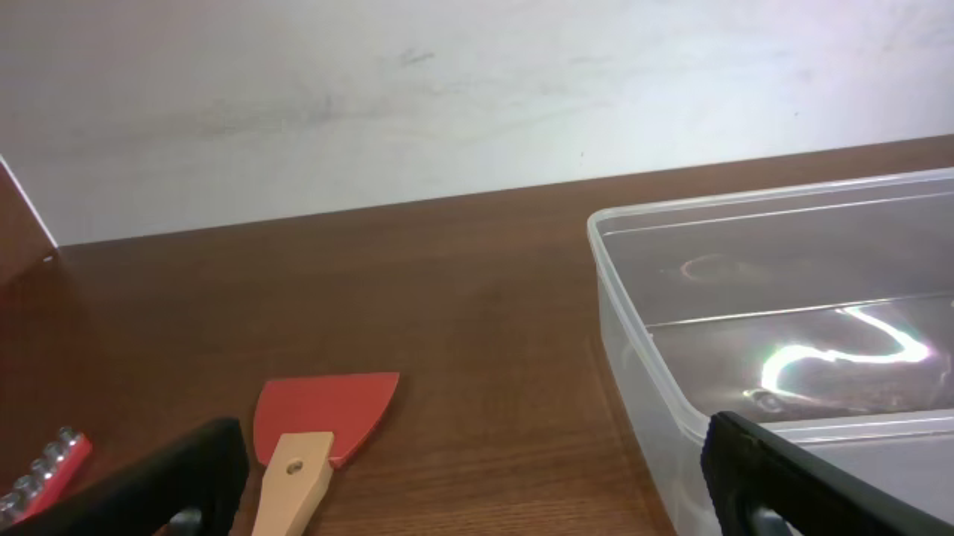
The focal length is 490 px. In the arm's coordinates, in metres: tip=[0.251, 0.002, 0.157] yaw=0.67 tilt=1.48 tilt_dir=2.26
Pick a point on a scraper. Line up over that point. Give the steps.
Scraper: pixel (322, 420)
Where the gripper would land: below the image
Error right in the image ≈ -0.117 m
Error up in the image ≈ 0.146 m
Image right, in the arm's axes = (cos(yaw), sin(yaw)) = (cos(0.67), sin(0.67)) = (0.784, 0.621)
Image up, in the arm's axes = (-sin(yaw), cos(yaw)) = (-0.621, 0.784)
Move = error right · image right + error up · image up = -0.117 · (0.784, 0.621) + 0.146 · (-0.621, 0.784) = (-0.182, 0.042) m
Goal = tip + move = (0.251, 0.002) + (-0.182, 0.042) = (0.069, 0.044) m
Distance to move = √((-0.182)² + 0.042²) = 0.187 m
Already lined up (within 0.02 m)? 0.187 ≥ 0.02, so no
